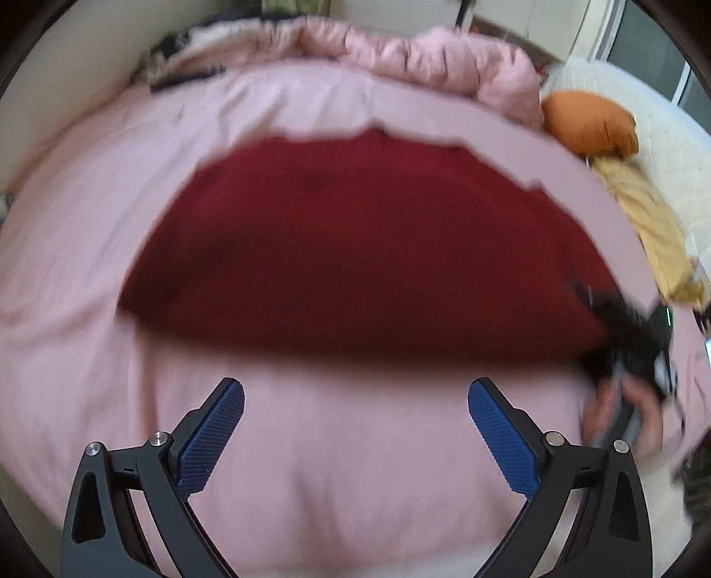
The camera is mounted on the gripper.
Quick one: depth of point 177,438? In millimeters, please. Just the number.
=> 62
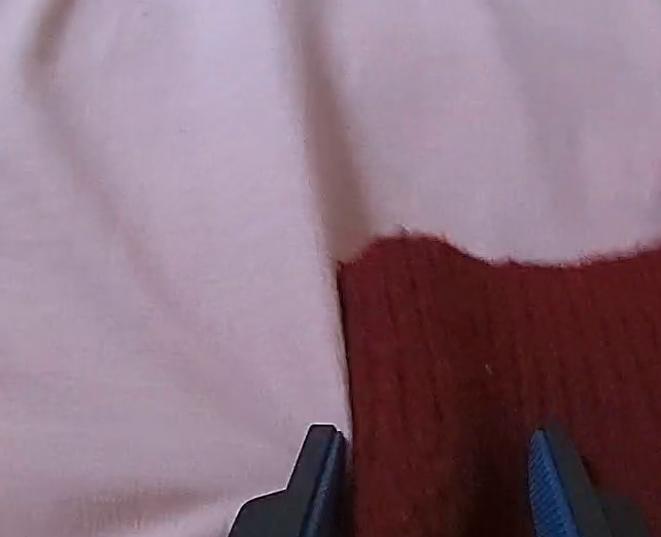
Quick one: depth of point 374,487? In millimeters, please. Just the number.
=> 116
